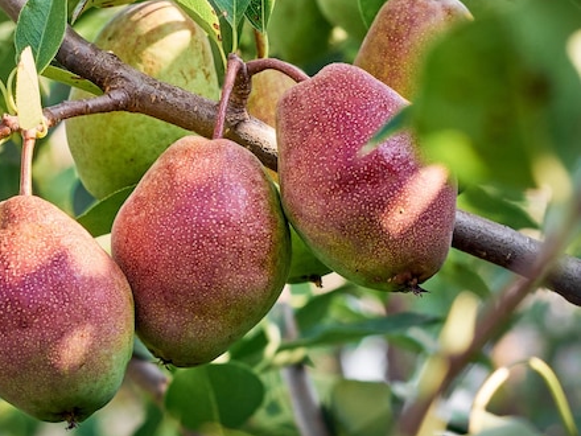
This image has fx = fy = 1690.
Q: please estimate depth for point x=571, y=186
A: 16.8 inches
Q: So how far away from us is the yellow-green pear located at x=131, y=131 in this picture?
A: 29.6 inches
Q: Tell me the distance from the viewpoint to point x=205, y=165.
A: 24.2 inches
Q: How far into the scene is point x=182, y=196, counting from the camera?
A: 24.0 inches
